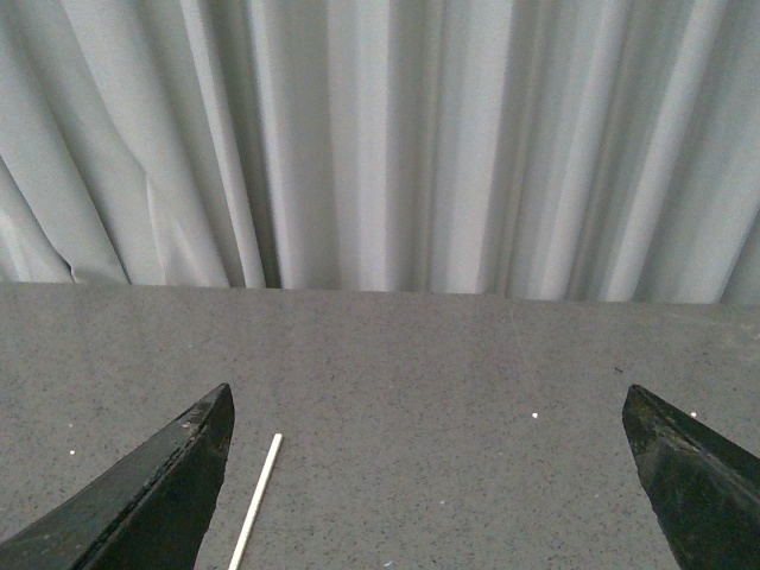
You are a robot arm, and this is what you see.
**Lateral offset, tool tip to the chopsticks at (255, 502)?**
Left by 11.1cm.

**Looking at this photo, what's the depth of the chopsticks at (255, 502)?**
Approx. 38.8cm.

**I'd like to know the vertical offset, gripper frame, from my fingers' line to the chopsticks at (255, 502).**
Down by 27.6cm.

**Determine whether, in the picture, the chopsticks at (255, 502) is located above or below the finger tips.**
Below.

